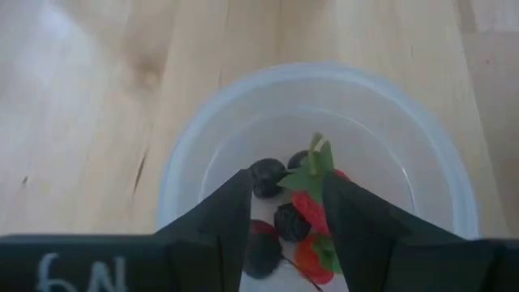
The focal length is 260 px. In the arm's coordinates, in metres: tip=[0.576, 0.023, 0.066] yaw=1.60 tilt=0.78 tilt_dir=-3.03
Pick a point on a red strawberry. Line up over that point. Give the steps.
Red strawberry: pixel (305, 256)
Spot straight below the gripper: (283, 206)
Offset right in the image ≈ 0.010 m
Offset up in the image ≈ -0.025 m
Image right, in the arm's axes = (cos(yaw), sin(yaw)) = (cos(1.60), sin(1.60)) = (-0.029, 1.000)
Image up, in the arm's axes = (-sin(yaw), cos(yaw)) = (-1.000, -0.029)
Move = offset right · image right + offset up · image up = 0.010 · (-0.029, 1.000) + (-0.025) · (-1.000, -0.029) = (0.025, 0.011) m
Target = tip + move = (0.576, 0.023) + (0.025, 0.011) = (0.601, 0.034) m
Distance to move = √(0.025² + 0.011²) = 0.027 m
Lined up before moving (within 0.02 m)? 0.027 ≥ 0.02, so no
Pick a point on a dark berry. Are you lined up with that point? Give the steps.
Dark berry: pixel (293, 225)
Spot straight below the gripper: (283, 206)
Offset right in the image ≈ 0.005 m
Offset up in the image ≈ -0.010 m
Image right, in the arm's axes = (cos(yaw), sin(yaw)) = (cos(1.60), sin(1.60)) = (-0.029, 1.000)
Image up, in the arm's axes = (-sin(yaw), cos(yaw)) = (-1.000, -0.029)
Move = offset right · image right + offset up · image up = 0.005 · (-0.029, 1.000) + (-0.010) · (-1.000, -0.029) = (0.010, 0.005) m
Target = tip + move = (0.576, 0.023) + (0.010, 0.005) = (0.586, 0.028) m
Distance to move = √(0.010² + 0.005²) = 0.011 m
Lined up (within 0.02 m)? 0.011 < 0.02, so yes
